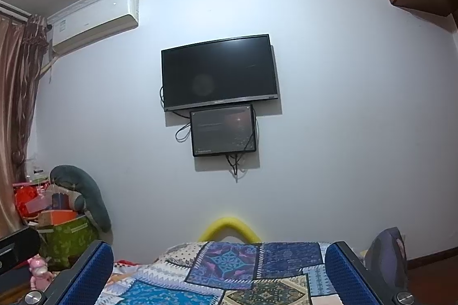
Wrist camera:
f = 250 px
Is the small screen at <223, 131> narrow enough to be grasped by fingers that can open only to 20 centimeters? no
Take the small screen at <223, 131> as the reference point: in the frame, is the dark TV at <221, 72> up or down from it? up
